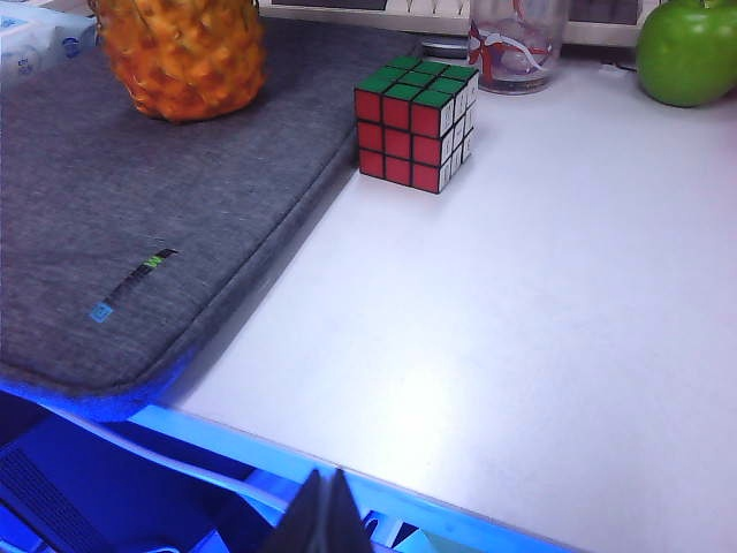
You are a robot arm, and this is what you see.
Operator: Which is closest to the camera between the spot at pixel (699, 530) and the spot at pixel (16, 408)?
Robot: The spot at pixel (699, 530)
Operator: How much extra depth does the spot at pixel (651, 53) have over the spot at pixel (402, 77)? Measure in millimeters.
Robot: ~71 mm
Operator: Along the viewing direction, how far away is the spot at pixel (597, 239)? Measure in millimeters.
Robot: ~286 mm
